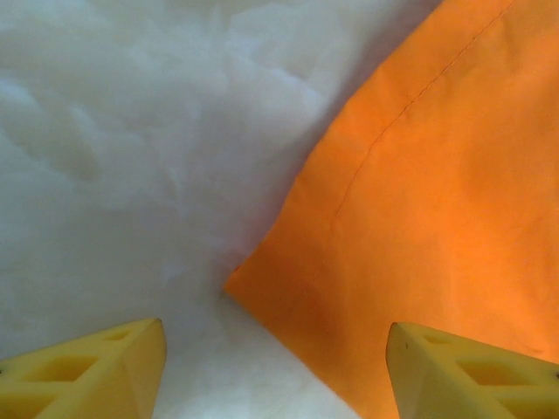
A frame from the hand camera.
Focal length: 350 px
Q1. If I'm looking through this camera, how far away is the point at 483,332 in inches? No need to be exact.
A1. About 6 in.

Q2. Going by depth from the camera, is the point at 258,358 the nearer one relative to the point at 424,40? Answer yes or no.
A2. Yes.

Q3. Order the point at 297,37 and the point at 134,211 by distance to the camera: which is closest?
A3. The point at 134,211.

Q4. Let me check the distance from the point at 258,358 to the point at 484,180. (Unit: inches) No need to be exact.
A4. About 5 in.

Q5. Say the depth of the point at 473,276. (Unit: inches) No need to be exact.
A5. About 6 in.

Q6. Distance of the point at 484,180 from the lens in inches? No need to be exact.
A6. About 6 in.

